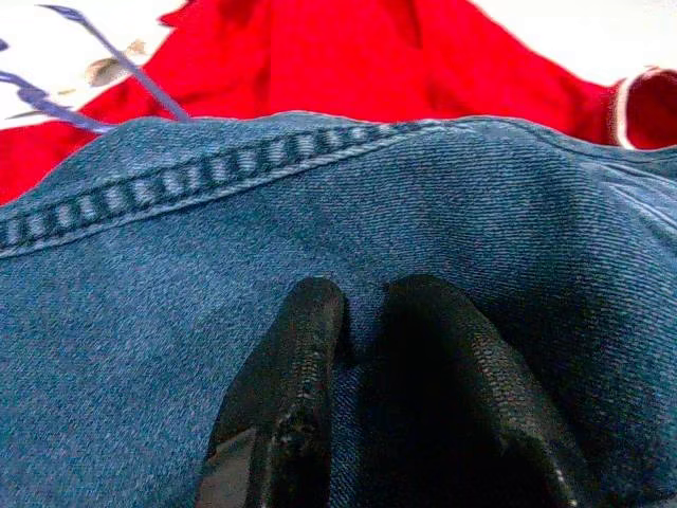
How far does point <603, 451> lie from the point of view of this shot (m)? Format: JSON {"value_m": 0.068}
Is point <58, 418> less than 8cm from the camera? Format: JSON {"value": false}
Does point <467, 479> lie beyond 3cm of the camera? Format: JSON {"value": true}
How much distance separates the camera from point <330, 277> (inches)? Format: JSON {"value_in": 4.1}
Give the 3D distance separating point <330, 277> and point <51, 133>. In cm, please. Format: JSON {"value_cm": 23.4}
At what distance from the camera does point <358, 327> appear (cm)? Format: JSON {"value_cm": 9.9}
